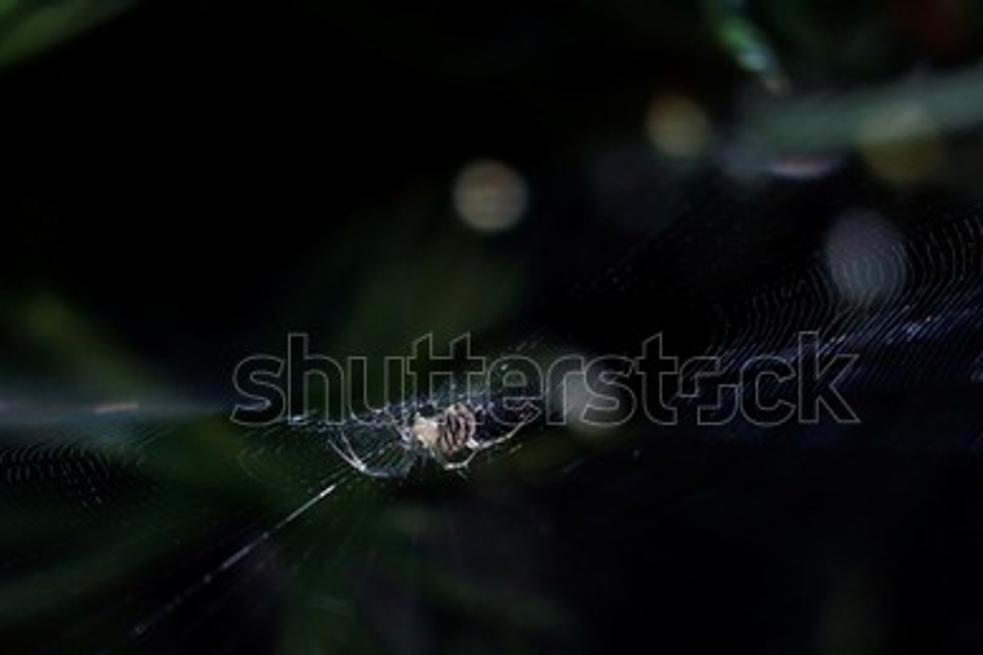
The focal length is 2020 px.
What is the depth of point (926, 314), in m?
0.14
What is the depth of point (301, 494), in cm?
13.2
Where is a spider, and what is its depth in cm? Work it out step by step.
Position in the image: (428, 441)
Edges: (339, 456), (524, 423)
Size in pixels = sqrt((524 - 339)^2 + (456 - 423)^2) = 188 px
Real size ≈ 1.6 cm
Distance from the camera = focal length * real size / size in pixels = 2020 * 1.6 / 188 = 17.2 cm
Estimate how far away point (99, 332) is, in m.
0.12
